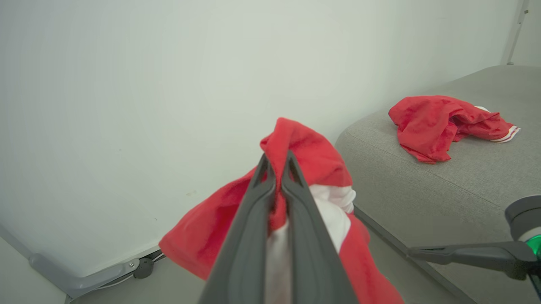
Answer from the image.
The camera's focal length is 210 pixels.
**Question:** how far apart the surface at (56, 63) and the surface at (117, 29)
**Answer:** The distance is about 4.9 in.

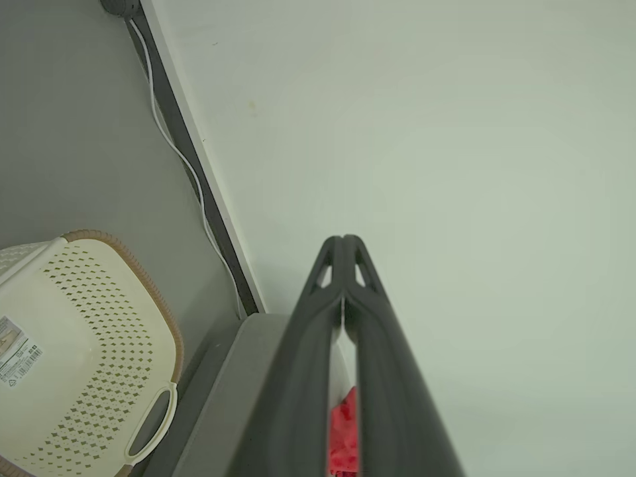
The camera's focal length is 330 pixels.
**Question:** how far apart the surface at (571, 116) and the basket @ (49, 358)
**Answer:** The distance is about 32.9 in.

